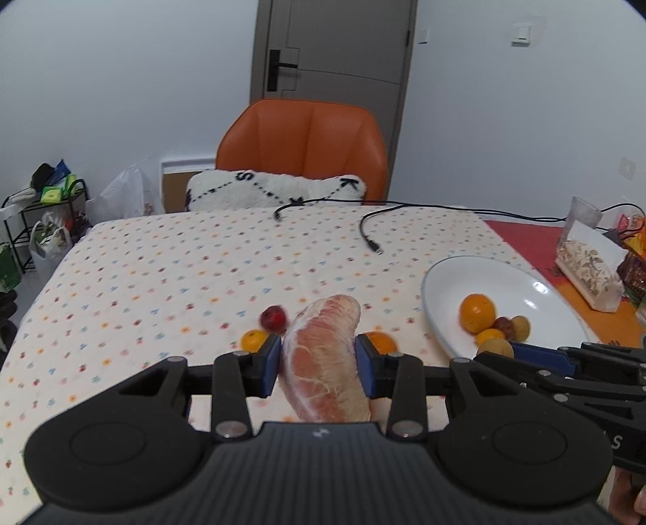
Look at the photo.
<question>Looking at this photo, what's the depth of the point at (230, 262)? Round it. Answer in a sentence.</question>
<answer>In camera coordinates, the point at (230, 262) has a depth of 13 in.</answer>
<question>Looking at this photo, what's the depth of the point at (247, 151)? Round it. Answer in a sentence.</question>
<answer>In camera coordinates, the point at (247, 151) has a depth of 31 in.</answer>
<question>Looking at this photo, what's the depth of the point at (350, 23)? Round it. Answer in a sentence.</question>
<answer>In camera coordinates, the point at (350, 23) has a depth of 48 in.</answer>
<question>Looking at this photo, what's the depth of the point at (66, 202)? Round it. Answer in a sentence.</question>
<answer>In camera coordinates, the point at (66, 202) has a depth of 46 in.</answer>
